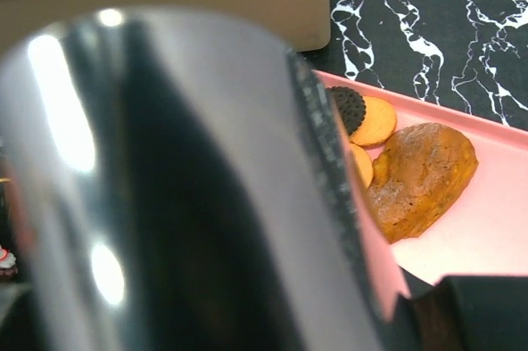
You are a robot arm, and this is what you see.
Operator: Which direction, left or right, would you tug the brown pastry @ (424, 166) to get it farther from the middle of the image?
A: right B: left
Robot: A
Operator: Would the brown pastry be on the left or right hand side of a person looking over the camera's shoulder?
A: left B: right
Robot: B
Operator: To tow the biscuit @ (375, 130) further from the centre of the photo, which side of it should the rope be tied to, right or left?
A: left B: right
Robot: B
